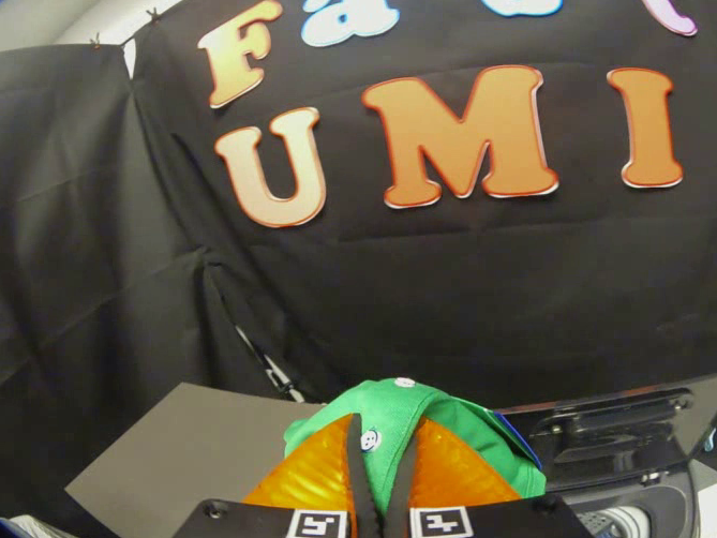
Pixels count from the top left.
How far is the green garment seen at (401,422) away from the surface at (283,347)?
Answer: roughly 105.4 cm
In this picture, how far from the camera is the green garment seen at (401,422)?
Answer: Close to 11.4 cm.
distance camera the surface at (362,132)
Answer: Estimated at 71.5 cm.
